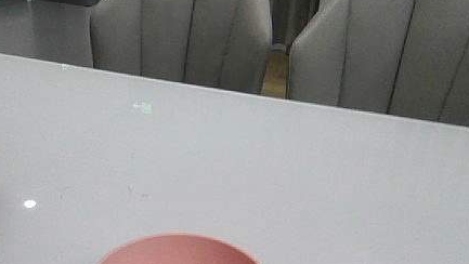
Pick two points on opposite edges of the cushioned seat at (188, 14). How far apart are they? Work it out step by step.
Physical size ≈ 43.3 cm
Endpoints: (102, 1), (270, 28)
Size in pixels = √((270 - 102)² + (28 - 1)²) = 170 px
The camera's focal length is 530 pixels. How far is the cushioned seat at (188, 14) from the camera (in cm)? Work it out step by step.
Depth = focal length · physical size / size in pixels = 530 · 43.3 / 170 = 135.0 cm
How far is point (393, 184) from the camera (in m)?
0.660
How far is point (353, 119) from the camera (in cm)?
83.9
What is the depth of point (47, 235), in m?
0.528
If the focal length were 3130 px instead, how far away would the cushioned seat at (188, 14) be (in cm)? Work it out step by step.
Depth = focal length · physical size / size in pixels = 3130 · 43.3 / 170 = 797.2 cm
